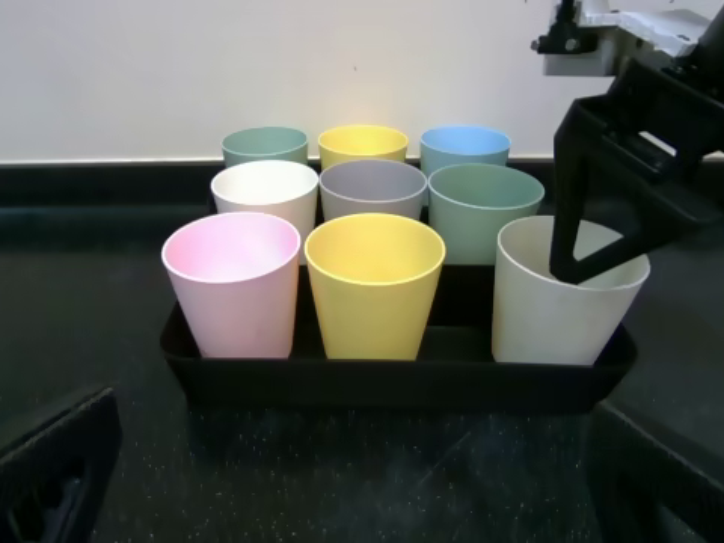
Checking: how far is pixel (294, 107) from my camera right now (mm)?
453 millimeters.
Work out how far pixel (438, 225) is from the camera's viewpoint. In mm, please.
341 millimeters.
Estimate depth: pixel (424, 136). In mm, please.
423 millimeters.
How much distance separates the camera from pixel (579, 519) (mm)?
235 millimeters.
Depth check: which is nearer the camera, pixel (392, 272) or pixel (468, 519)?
Pixel (468, 519).
